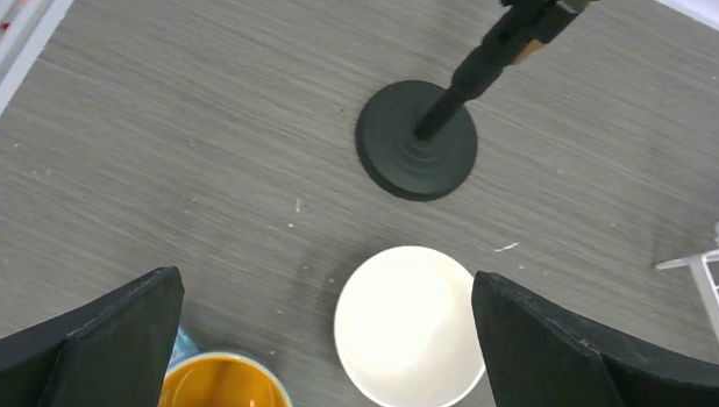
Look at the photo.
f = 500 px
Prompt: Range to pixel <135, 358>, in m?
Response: 0.11 m.

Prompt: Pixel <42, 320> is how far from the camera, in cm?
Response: 35 cm.

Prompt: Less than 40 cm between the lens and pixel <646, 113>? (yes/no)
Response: No.

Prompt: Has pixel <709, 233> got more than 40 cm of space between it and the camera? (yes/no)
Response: Yes.

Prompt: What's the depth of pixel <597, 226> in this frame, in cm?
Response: 47 cm.

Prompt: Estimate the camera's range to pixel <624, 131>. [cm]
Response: 51 cm.

